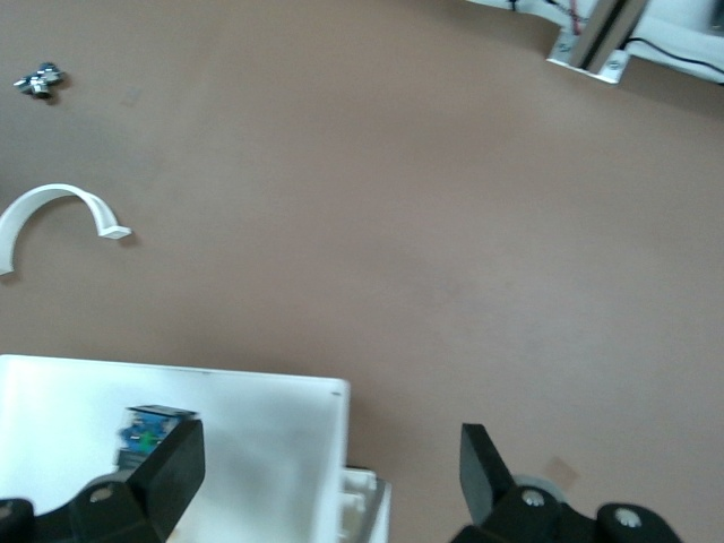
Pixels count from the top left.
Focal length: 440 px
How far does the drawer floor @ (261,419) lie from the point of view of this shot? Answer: The drawer floor @ (261,419) sits about 28.5cm away.
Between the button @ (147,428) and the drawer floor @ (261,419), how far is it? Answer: About 6.9cm, straight-line.
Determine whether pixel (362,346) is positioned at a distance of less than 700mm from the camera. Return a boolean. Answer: True
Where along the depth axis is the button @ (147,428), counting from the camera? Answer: The button @ (147,428) sits about 26.7cm away.
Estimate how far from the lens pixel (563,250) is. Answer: 47.7cm.
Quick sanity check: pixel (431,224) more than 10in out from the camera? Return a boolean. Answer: True
